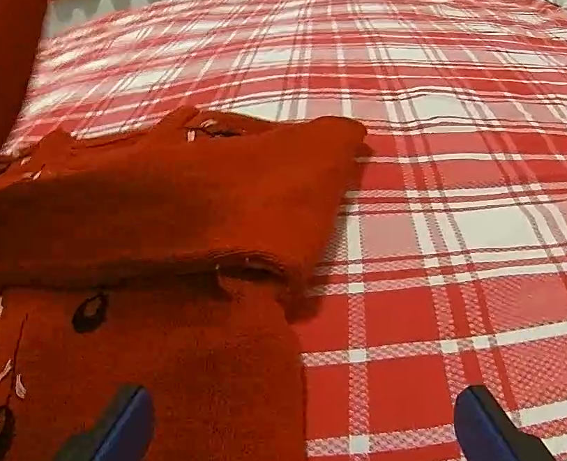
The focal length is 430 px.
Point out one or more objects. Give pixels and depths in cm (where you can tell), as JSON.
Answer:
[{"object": "small red knitted sweater", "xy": [88, 419]}, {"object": "checked bedspread", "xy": [507, 209], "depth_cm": 23.1}]

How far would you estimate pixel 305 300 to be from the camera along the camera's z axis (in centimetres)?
19.4

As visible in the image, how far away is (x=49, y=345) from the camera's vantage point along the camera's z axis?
0.604 ft

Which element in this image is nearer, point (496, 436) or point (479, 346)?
point (496, 436)

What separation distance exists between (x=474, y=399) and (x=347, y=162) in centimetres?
18.2

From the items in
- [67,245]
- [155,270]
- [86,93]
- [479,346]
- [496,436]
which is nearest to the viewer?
[496,436]

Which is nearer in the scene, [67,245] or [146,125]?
[67,245]

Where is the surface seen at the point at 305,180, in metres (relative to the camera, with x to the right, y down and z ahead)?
(0.011, -0.027, 0.229)

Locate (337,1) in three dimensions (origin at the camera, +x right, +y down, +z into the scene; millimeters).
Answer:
(108, -494, 821)

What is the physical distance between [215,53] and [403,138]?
1.146 feet

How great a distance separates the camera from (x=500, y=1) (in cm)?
82.8

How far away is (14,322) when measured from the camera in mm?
198

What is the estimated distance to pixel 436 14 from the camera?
0.67m

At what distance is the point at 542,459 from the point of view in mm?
68

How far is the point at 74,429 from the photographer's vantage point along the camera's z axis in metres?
0.15

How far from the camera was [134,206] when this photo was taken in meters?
0.24

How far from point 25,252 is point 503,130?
0.36 metres

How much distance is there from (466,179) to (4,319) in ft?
0.97
